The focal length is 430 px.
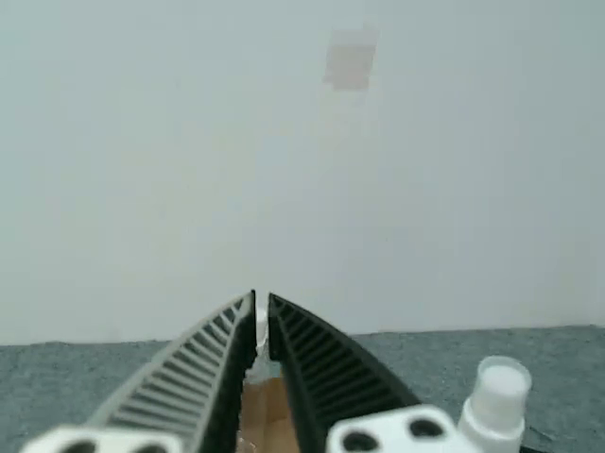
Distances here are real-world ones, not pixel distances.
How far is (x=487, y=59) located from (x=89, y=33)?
461 mm

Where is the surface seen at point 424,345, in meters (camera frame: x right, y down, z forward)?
(0.174, 0.166, 0.602)

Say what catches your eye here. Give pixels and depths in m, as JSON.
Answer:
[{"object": "white wall", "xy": [189, 141], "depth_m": 0.470}]

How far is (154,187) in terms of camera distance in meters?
0.473

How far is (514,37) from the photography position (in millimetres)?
545

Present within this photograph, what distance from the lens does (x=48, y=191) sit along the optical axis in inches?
17.44

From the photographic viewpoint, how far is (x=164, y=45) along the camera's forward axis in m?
0.435

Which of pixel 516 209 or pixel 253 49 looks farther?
pixel 516 209

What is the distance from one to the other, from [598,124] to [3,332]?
831 mm

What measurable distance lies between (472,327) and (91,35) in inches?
25.39

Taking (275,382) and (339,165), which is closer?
(275,382)

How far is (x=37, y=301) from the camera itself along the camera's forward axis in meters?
0.472

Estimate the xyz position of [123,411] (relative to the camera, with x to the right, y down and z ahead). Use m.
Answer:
(-0.032, 0.033, 0.077)

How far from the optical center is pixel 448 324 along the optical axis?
0.662 meters

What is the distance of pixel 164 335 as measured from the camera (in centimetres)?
52.9

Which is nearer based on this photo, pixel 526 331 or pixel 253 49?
pixel 253 49

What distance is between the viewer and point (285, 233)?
536 mm
